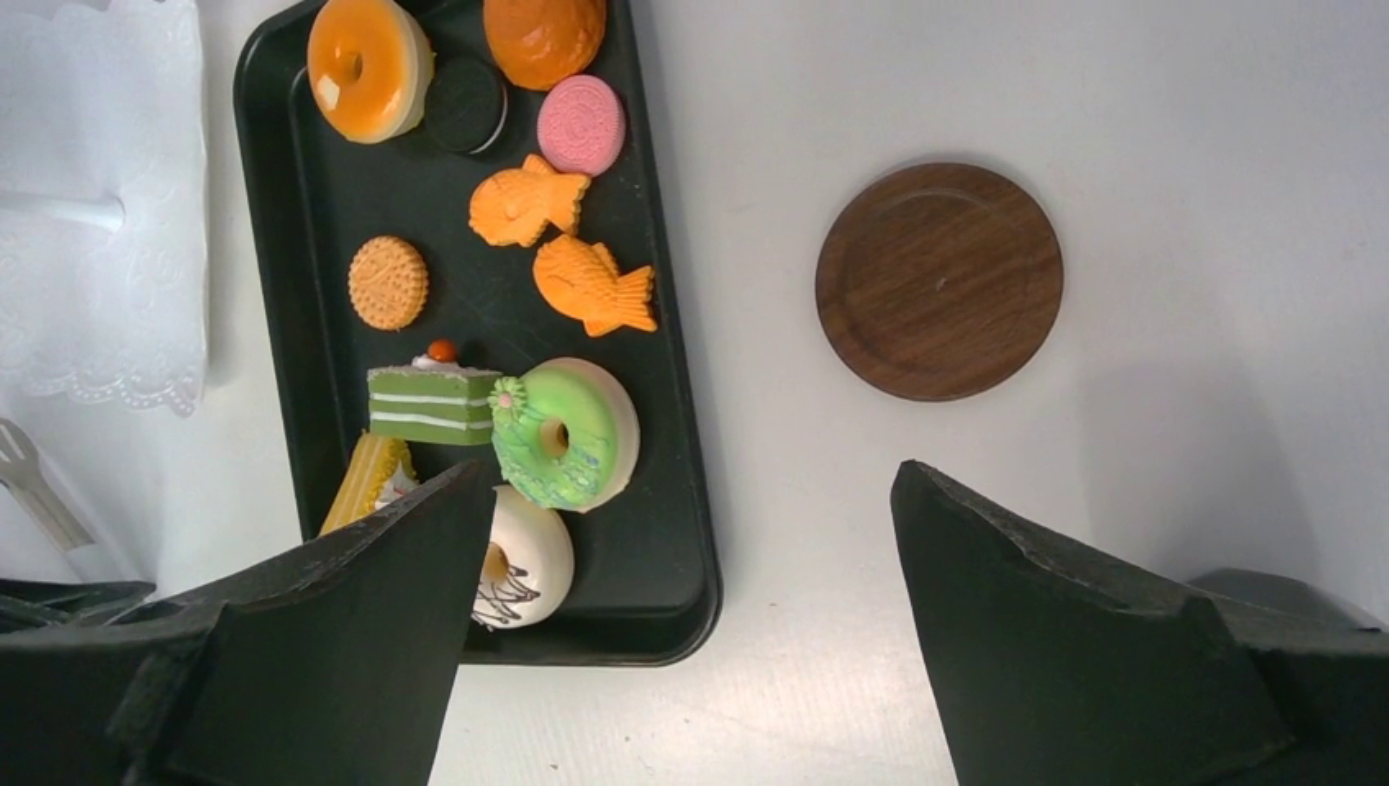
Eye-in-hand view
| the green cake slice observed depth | 33.7 cm. |
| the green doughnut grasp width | 6.7 cm. |
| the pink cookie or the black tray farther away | The black tray. |
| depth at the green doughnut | 32.1 cm. |
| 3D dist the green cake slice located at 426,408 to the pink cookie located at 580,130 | 14.9 cm. |
